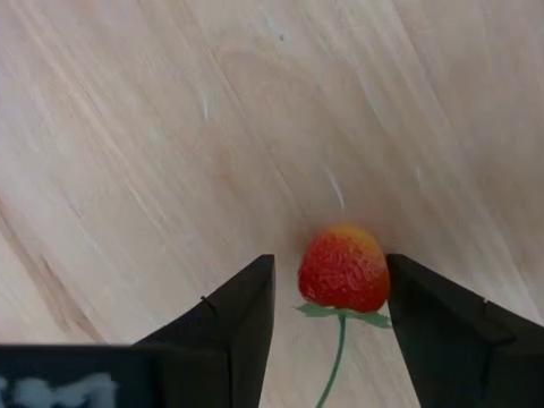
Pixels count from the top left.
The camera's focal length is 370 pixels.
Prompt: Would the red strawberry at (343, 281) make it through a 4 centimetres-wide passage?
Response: yes

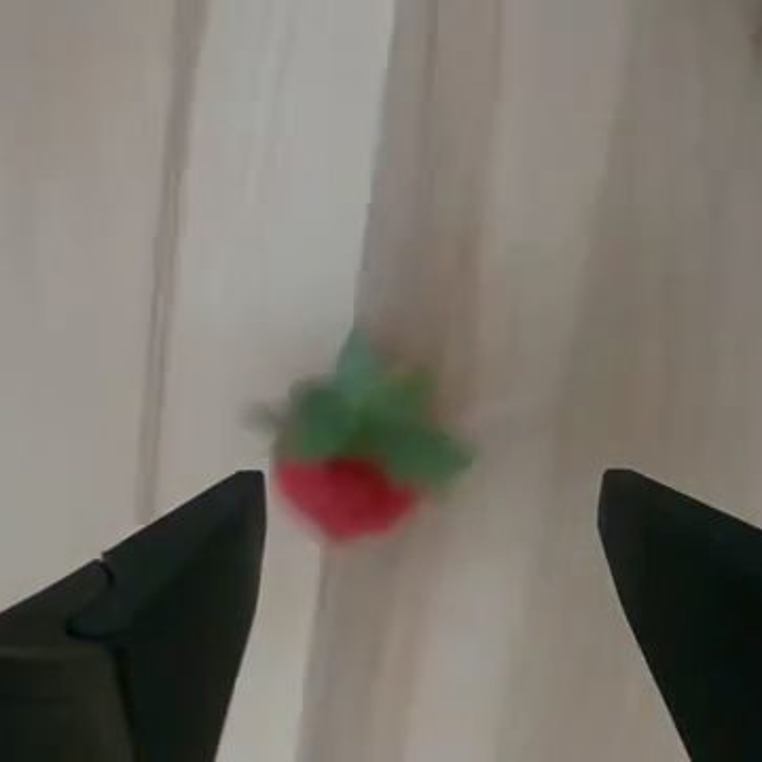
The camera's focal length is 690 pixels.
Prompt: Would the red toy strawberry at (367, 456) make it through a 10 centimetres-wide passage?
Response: yes

